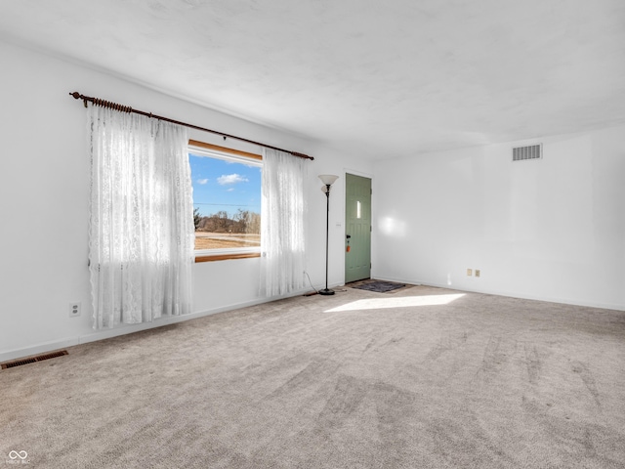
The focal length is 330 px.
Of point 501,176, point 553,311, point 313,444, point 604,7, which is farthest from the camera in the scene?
point 501,176

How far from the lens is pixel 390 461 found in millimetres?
1590

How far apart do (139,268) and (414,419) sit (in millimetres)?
2814

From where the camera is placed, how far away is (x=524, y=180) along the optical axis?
529 cm

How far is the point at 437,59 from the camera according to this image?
2869mm

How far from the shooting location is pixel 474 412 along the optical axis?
2.01 m

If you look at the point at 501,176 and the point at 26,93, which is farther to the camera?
the point at 501,176

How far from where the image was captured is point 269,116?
441 cm

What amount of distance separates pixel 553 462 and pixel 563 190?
181 inches

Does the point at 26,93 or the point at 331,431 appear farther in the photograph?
the point at 26,93

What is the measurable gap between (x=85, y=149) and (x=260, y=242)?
241cm

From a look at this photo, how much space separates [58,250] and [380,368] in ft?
9.71

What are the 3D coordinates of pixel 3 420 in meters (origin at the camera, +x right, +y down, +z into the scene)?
(-1.76, 1.06, 1.89)

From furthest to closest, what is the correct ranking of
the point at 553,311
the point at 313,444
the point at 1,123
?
the point at 553,311
the point at 1,123
the point at 313,444

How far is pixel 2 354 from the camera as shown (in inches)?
105

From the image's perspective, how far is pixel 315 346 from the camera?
123 inches

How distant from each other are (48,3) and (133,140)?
4.15 ft

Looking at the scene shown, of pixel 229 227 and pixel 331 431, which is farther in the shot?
pixel 229 227

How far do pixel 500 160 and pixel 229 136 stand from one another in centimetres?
438

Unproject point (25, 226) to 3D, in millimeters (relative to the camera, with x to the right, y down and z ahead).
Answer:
(-2395, -69, 2779)

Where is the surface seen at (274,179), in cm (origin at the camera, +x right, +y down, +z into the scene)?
(-55, -80, 484)

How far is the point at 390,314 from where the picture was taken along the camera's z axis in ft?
14.1

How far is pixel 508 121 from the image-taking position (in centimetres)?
448
